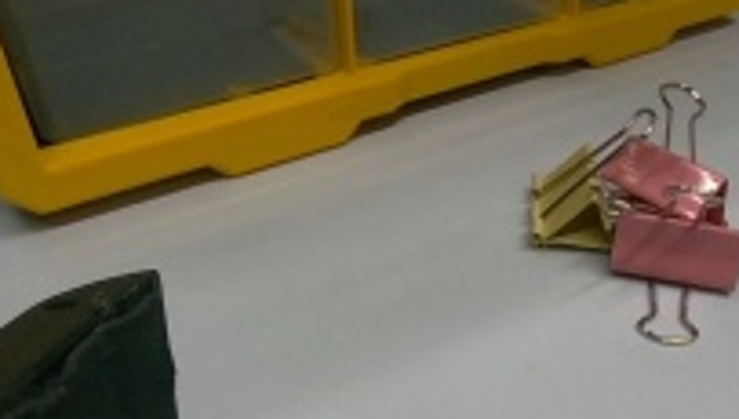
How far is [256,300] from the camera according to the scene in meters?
0.25

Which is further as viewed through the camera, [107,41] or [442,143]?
[442,143]

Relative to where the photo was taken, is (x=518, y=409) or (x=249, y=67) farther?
(x=249, y=67)

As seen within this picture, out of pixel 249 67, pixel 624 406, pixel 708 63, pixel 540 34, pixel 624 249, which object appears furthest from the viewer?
pixel 708 63

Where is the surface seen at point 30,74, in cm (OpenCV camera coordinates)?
(-10.7, -4.3, 27.7)

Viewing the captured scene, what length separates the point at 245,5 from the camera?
0.30 meters

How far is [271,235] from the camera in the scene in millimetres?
283

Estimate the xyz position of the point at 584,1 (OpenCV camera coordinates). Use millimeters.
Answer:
(105, -101, 383)

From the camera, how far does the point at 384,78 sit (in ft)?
1.09

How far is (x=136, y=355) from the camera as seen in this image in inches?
3.43

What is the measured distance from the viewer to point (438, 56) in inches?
13.66

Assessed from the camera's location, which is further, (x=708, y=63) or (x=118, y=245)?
(x=708, y=63)

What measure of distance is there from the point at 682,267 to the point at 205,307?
0.15 metres

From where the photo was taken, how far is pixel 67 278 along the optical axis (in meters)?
0.27

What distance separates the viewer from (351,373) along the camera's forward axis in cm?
22.4

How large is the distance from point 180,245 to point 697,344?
0.17 m

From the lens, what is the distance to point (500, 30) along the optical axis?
1.200ft

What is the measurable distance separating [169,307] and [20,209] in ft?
0.28

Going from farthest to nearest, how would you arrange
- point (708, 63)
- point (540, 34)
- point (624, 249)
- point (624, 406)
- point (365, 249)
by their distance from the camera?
point (708, 63) > point (540, 34) > point (365, 249) > point (624, 249) > point (624, 406)

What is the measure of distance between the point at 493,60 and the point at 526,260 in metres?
0.13

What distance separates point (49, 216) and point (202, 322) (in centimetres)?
8.7

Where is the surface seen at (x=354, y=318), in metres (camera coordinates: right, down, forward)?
(-0.004, 0.034, 0.244)

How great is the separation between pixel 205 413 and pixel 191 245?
0.258 feet
